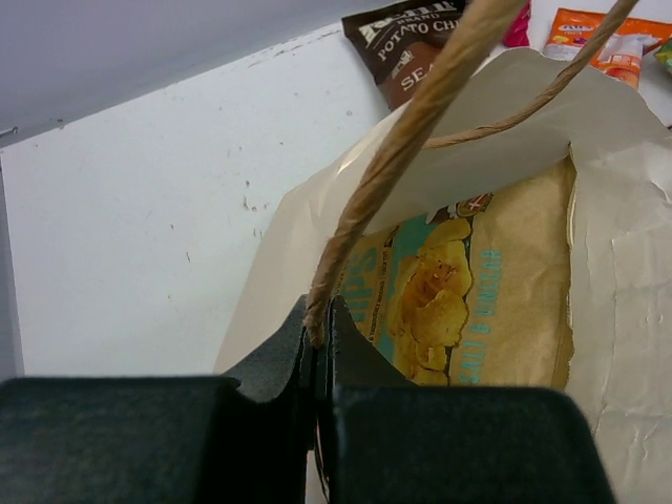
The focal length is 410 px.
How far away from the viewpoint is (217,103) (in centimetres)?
56.4

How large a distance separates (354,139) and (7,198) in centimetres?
46.6

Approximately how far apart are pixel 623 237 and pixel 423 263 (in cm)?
12.0

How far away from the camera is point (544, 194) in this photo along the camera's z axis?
0.865ft

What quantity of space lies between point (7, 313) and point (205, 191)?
27.2cm

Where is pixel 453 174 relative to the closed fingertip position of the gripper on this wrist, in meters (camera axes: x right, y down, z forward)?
(0.078, -0.075, 0.111)

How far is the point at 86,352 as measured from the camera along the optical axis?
1.501ft

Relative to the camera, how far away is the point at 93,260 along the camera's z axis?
0.496 m

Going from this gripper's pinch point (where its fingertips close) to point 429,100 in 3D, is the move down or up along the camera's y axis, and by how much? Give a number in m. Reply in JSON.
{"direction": "up", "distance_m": 0.050}

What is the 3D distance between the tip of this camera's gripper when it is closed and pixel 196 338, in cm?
34.9

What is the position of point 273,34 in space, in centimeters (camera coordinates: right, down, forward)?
(-10.3, -32.8, 60.2)

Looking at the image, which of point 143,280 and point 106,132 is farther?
point 106,132

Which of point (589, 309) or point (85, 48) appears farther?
point (85, 48)

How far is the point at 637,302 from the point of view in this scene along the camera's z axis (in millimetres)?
221

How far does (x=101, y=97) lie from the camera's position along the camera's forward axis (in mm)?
590

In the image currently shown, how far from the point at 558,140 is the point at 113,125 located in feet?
1.846

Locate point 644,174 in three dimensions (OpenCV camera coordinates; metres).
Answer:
(0.170, -0.045, 0.228)

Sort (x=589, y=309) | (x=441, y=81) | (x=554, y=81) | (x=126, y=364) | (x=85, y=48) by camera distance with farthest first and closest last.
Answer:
(x=85, y=48) > (x=126, y=364) > (x=589, y=309) > (x=554, y=81) > (x=441, y=81)

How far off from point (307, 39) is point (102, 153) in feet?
1.080

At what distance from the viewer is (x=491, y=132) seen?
0.229m

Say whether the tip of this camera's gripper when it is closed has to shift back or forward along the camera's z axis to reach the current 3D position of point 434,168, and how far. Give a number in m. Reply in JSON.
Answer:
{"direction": "forward", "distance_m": 0.101}

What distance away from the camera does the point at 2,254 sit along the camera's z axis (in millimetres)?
509

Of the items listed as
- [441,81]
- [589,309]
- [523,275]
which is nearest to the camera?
[441,81]

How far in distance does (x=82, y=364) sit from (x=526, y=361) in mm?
457

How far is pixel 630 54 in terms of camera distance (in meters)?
0.471

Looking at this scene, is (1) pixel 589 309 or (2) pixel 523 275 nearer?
(1) pixel 589 309

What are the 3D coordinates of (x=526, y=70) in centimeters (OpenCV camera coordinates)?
(9.1, -9.1, 20.1)
